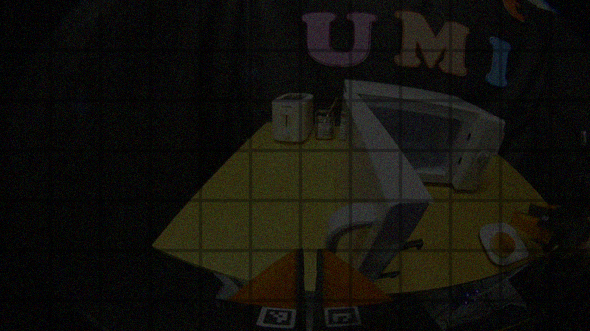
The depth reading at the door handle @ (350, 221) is 0.131m.
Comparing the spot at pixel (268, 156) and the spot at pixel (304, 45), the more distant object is the spot at pixel (304, 45).
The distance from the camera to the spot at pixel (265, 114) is 0.943m.
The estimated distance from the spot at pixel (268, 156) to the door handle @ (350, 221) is 0.515m.
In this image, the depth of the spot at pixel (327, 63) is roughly 0.770m.
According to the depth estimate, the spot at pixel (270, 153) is 0.645m from the camera.
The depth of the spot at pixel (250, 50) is 0.773m.
